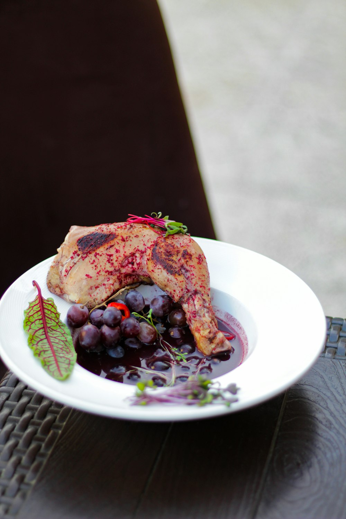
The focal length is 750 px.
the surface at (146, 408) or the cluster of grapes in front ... surface at (146, 408)
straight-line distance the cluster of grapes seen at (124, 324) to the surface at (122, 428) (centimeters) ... 9.2
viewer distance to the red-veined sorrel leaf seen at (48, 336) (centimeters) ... 61.8
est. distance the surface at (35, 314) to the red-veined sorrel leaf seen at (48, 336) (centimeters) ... 3.0
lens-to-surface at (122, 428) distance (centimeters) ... 59.2
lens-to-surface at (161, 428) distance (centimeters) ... 59.3
